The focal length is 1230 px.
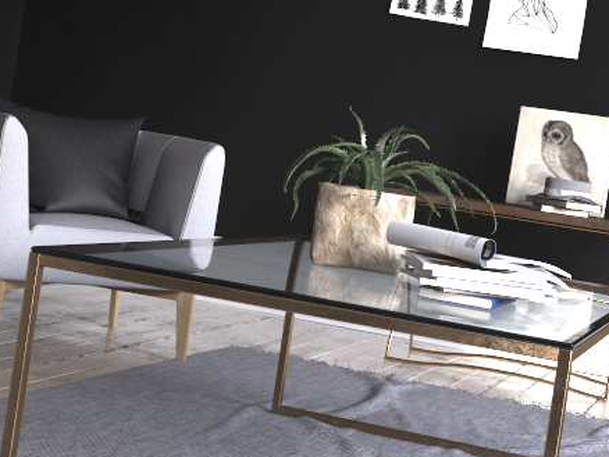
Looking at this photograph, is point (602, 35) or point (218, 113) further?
point (218, 113)

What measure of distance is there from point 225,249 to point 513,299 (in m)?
0.75

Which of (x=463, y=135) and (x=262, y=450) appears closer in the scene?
(x=262, y=450)

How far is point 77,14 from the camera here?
6.54m

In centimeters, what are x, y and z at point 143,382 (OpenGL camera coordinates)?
(-51, -50, -409)

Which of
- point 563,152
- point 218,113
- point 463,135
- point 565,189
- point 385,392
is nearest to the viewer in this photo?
point 385,392

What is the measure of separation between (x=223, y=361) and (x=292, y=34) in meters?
2.08

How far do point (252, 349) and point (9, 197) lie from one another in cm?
129

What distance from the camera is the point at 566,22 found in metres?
5.61

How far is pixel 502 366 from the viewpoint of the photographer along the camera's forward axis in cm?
545

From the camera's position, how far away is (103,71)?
21.3 ft

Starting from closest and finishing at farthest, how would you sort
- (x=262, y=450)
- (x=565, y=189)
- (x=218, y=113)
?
(x=262, y=450) < (x=565, y=189) < (x=218, y=113)

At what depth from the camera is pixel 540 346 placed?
2.15 metres

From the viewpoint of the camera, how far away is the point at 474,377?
5.05 meters

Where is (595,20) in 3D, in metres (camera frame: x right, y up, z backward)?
(1.34, 0.96, -5.56)

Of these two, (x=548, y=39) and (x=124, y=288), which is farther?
(x=548, y=39)

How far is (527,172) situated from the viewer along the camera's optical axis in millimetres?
5374

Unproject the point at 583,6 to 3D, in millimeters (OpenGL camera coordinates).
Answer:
(1288, 1030, -5577)

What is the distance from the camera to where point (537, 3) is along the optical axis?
5.66m

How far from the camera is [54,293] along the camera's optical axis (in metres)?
5.84

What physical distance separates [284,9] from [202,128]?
0.73 metres

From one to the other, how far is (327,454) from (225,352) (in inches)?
57.6

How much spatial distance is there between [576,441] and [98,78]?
138 inches
